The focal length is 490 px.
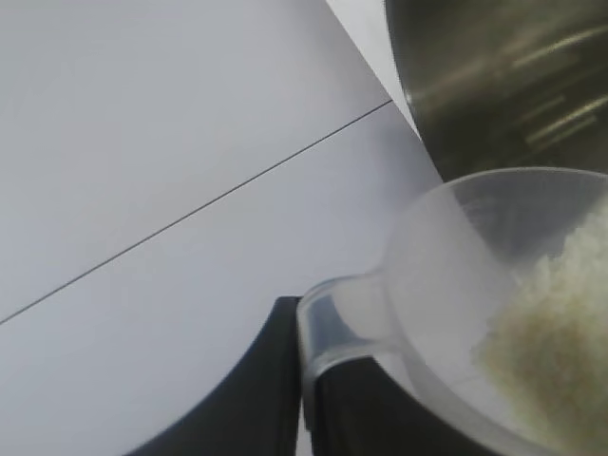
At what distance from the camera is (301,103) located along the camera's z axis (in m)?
0.531

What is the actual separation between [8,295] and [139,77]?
0.831 feet

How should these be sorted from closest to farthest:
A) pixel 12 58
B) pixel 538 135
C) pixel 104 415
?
pixel 538 135 → pixel 104 415 → pixel 12 58

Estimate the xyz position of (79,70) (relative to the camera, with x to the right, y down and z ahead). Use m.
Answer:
(-0.245, -0.154, 0.525)

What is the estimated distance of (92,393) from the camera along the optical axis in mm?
446

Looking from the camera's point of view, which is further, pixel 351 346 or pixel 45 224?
pixel 45 224

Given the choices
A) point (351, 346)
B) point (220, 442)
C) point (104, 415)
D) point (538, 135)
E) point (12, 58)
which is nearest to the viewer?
point (220, 442)

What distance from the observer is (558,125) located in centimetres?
20.8

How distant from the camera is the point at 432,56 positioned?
20.5 cm

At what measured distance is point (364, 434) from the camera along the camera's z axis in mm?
65

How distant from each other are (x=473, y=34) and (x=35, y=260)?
17.47 inches

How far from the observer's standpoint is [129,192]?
1.620 feet

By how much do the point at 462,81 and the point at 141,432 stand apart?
0.395 metres

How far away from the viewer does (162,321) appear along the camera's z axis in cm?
46.0

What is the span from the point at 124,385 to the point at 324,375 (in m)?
0.420

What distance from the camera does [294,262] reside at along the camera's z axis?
0.477m

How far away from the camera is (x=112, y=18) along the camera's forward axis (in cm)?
54.5

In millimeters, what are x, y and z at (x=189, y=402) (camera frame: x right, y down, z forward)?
(-108, 168, 443)

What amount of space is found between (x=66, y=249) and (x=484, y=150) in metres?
0.412

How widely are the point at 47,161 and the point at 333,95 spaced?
0.302m

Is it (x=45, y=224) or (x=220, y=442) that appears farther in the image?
(x=45, y=224)

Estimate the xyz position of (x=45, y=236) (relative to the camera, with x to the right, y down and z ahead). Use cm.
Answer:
(-25.7, 2.0, 48.0)

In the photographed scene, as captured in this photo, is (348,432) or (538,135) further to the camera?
(538,135)
